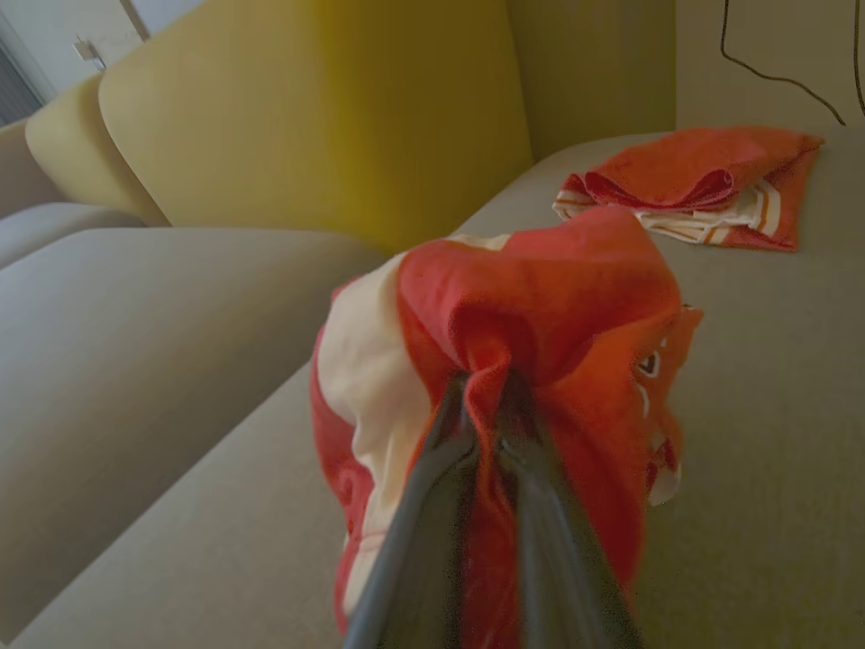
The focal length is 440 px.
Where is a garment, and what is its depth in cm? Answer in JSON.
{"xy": [707, 183], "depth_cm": 32.4}
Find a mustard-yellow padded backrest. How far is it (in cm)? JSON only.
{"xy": [307, 114], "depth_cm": 61.2}
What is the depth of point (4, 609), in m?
0.347
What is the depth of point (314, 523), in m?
0.226
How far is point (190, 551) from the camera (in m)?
0.237
